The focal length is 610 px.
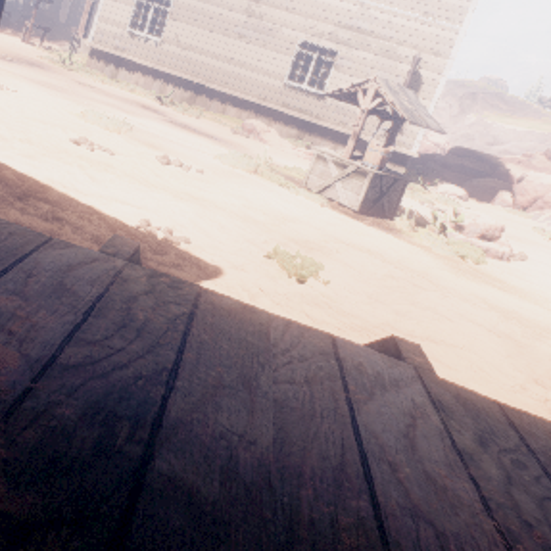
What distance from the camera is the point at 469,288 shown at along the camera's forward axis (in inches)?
323

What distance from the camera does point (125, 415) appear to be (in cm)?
118

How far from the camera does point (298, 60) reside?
2011 centimetres

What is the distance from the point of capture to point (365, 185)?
36.3ft

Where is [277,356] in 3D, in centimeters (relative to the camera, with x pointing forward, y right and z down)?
(171, -1, 21)

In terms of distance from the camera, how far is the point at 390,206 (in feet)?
39.7

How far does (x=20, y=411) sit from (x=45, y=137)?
7361 mm

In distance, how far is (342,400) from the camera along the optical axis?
162 cm

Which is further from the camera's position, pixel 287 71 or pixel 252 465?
pixel 287 71

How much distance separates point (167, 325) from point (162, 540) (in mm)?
719

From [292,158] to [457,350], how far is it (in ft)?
36.8

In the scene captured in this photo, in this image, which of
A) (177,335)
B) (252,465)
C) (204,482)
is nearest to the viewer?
(204,482)

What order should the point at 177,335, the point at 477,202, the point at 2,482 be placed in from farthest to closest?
the point at 477,202 → the point at 177,335 → the point at 2,482

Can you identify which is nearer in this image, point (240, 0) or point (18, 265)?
point (18, 265)

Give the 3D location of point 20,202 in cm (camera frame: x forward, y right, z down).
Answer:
(495, -218, -61)

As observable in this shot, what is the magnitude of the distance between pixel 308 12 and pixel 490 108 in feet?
156

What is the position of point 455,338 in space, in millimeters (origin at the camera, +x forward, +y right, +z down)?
(5892, 1533, 510)

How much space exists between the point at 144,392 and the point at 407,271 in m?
6.72

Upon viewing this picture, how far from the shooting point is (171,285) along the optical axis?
1886mm

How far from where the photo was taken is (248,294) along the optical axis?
16.1 ft

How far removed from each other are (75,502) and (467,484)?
35.1 inches

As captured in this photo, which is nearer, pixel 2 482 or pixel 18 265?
pixel 2 482

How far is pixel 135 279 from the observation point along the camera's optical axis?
1.83 m
